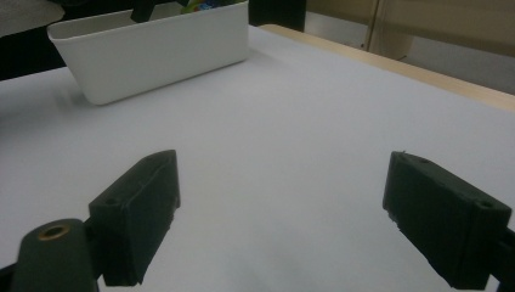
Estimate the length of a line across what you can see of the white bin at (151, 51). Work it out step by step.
True size ≈ 26.3 cm
Edges: (68, 67), (247, 16)
Apparent size = √((247 − 68)² + (67 − 16)²) = 186 px
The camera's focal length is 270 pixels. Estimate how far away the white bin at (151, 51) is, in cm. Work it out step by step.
Distance from the camera = focal length × true size ÷ apparent size = 270 × 26.3 ÷ 186 = 38.2 cm
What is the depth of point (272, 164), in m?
0.267
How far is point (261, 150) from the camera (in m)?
0.285
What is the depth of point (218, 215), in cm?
22.4
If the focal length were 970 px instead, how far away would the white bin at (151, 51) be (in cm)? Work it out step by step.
Distance from the camera = focal length × true size ÷ apparent size = 970 × 26.3 ÷ 186 = 137.2 cm
